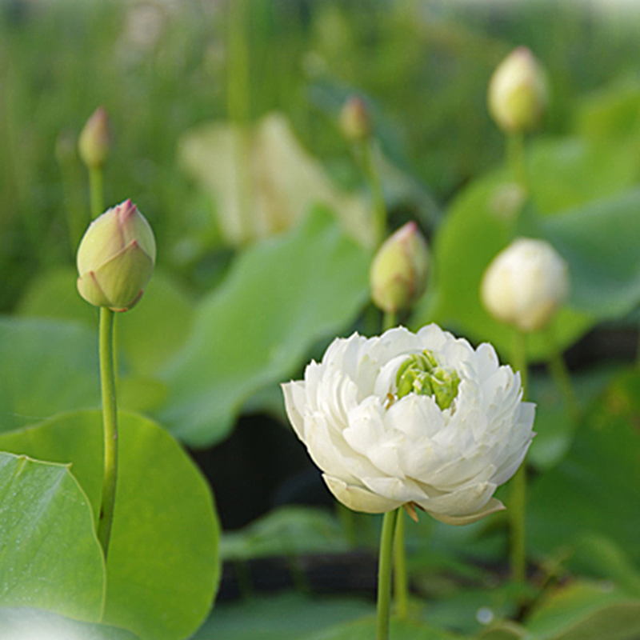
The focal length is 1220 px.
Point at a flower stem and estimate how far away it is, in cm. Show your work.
Location: (518, 480)
Opposite edges: (518, 581), (520, 331)
Apparent size = sqrt((520 - 518)^2 + (581 - 331)^2) = 250 px
Physical size: about 24.0 cm
Depth = focal length * physical size / apparent size = 1220 * 24.0 / 250 = 117.1 cm
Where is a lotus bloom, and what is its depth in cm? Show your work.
Location: (412, 422)
Opposite edges: (285, 398), (527, 446)
Apparent size = sqrt((527 - 285)^2 + (446 - 398)^2) = 247 px
Physical size: about 13.9 cm
Depth = focal length * physical size / apparent size = 1220 * 13.9 / 247 = 68.7 cm
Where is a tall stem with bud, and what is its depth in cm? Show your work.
Location: (107, 426)
Opposite edges: (105, 306), (105, 556)
Apparent size = 556 - 306 = 250 px
Physical size: about 15.2 cm
Depth = focal length * physical size / apparent size = 1220 * 15.2 / 250 = 74.2 cm
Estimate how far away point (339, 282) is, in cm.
129.6
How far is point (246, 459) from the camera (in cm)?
173.2
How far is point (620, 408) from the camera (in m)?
1.372
